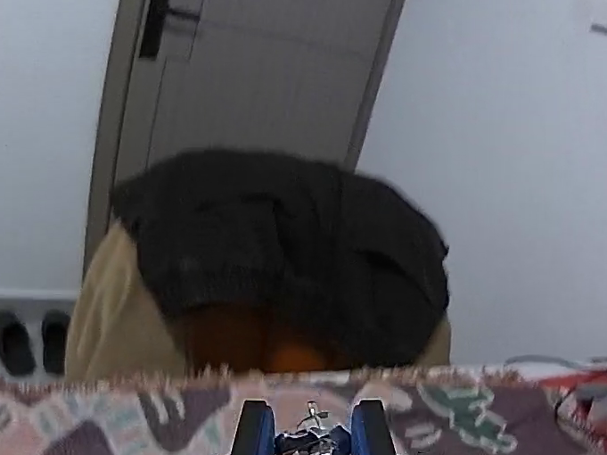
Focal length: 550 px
The distance from the camera to the black garment seen at <315, 244> is 73.4 cm.
Taking its longest dimension, the black garment seen at <315, 244> measures about 48.4 cm.
